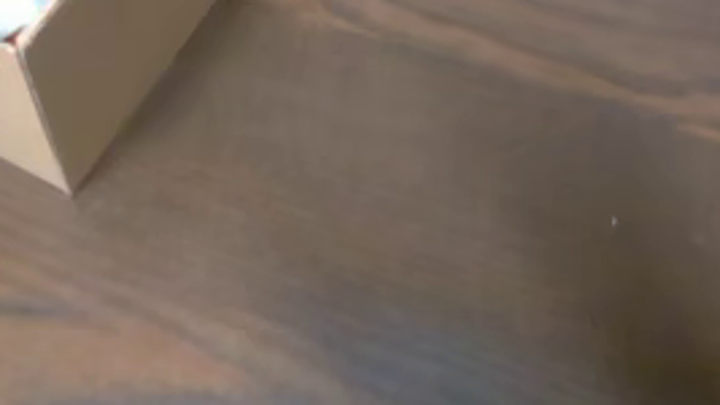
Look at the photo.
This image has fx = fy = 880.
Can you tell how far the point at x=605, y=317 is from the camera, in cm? 37.1cm
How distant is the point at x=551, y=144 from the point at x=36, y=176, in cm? 22.9cm
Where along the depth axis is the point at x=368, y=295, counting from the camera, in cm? 36.3cm
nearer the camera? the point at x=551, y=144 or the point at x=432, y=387 the point at x=432, y=387
